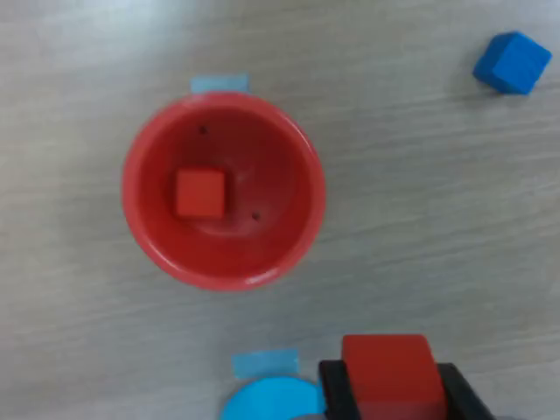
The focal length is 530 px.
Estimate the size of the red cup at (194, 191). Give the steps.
True size ~ 9.5 cm
Edge pixels: (122, 191), (325, 191)
Apparent size = 325 - 122 = 203 px
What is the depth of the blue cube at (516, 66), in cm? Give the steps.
True size ~ 3.3 cm
Edge pixels: (487, 48), (537, 79)
Apparent size = sqrt((537 - 487)**2 + (79 - 48)**2) = 59 px
Distance from the camera = focal length * true size / apparent size = 530 * 3.3 / 59 = 29.6 cm
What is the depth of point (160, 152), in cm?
27.7
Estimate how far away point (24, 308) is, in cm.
33.8
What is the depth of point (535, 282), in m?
0.352
